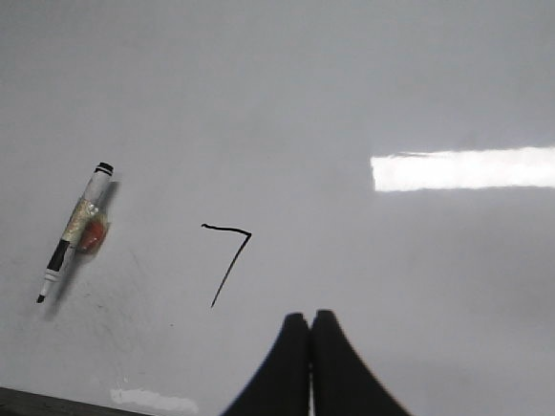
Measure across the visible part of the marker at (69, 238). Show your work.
Actual size ≈ 13.6 cm
Edge pixels: (37, 300), (109, 165)
Size in pixels = √((109 − 37)² + (300 − 165)²) = 153 px
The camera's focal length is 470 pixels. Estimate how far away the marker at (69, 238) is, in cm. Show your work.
Distance from the camera = focal length × actual size ÷ size in pixels = 470 × 13.6 ÷ 153 = 41.8 cm
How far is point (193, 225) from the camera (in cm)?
42.2
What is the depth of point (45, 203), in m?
0.49
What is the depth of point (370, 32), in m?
0.45
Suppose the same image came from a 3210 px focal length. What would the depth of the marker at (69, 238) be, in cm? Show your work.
Distance from the camera = focal length × actual size ÷ size in pixels = 3210 × 13.6 ÷ 153 = 285.3 cm
